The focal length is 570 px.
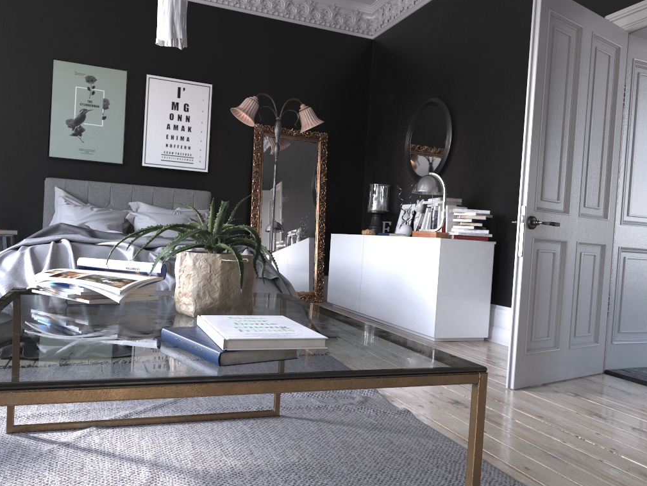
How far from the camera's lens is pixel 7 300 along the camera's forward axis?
5.96 feet

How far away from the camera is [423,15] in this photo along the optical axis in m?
6.50

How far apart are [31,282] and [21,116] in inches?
128

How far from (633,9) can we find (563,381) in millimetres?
2539

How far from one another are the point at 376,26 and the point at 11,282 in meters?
5.62

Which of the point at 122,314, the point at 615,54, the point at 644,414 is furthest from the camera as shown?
the point at 615,54

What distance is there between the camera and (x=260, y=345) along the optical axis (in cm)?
113

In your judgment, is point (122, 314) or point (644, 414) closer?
point (122, 314)

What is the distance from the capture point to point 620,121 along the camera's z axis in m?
3.91

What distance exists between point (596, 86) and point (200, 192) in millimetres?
4452

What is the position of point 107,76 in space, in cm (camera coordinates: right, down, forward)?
(-243, -187, 644)

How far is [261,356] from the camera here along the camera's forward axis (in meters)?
1.15

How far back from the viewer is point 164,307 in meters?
1.87

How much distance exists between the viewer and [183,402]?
8.83 ft

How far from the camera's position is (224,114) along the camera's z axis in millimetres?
6987

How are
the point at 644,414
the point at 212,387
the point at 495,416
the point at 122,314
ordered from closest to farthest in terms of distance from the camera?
the point at 212,387
the point at 122,314
the point at 495,416
the point at 644,414

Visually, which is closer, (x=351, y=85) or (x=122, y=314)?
(x=122, y=314)

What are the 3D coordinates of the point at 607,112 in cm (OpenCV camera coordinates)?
(190, -88, 382)

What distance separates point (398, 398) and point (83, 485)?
1691 millimetres

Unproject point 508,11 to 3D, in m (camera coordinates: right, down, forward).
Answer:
(1.66, -2.07, 5.12)

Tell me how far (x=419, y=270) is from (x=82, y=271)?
3578 millimetres

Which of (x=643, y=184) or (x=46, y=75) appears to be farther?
(x=46, y=75)

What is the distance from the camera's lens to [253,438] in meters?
2.27
